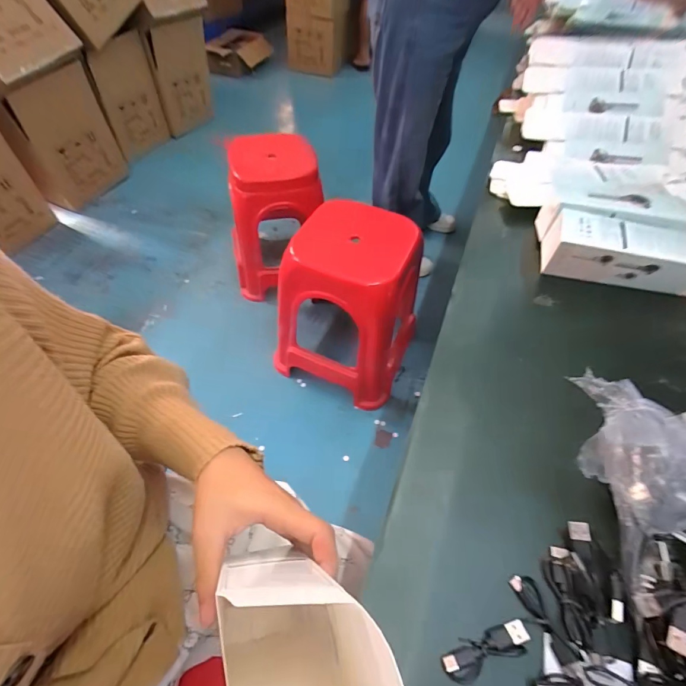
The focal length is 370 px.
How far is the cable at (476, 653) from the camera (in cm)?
25.5
